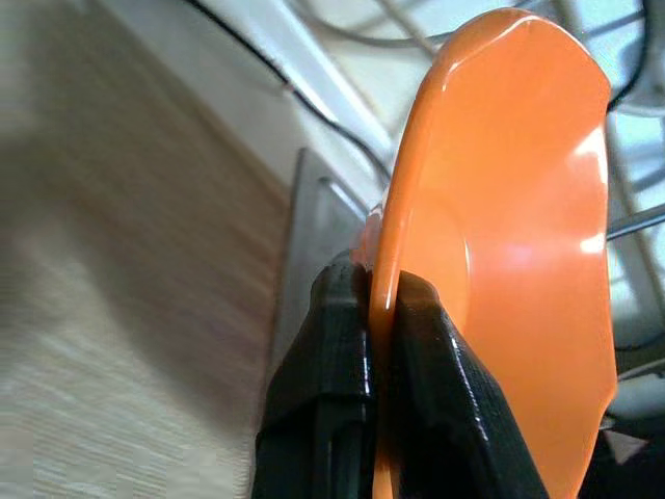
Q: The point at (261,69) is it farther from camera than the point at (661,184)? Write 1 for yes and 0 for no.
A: 0
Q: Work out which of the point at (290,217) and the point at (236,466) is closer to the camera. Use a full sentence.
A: Between the point at (290,217) and the point at (236,466), the one closer to the camera is the point at (236,466).
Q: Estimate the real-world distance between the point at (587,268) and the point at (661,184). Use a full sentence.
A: In the real scene, the point at (587,268) and the point at (661,184) are separated by 27.7 centimetres, point to point.
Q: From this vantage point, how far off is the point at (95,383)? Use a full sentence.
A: Relative to the camera, the point at (95,383) sits at a depth of 13.9 centimetres.
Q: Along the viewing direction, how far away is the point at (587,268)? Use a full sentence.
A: The point at (587,268) has a depth from the camera of 22.8 centimetres.
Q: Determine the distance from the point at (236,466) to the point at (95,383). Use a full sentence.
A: distance from the point at (236,466) to the point at (95,383) is roughly 6.7 centimetres
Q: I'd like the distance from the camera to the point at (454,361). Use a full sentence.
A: The point at (454,361) lies at roughly 6.4 centimetres from the camera.
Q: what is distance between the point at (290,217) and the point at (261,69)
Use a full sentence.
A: The straight-line distance between the point at (290,217) and the point at (261,69) is 13.9 centimetres.
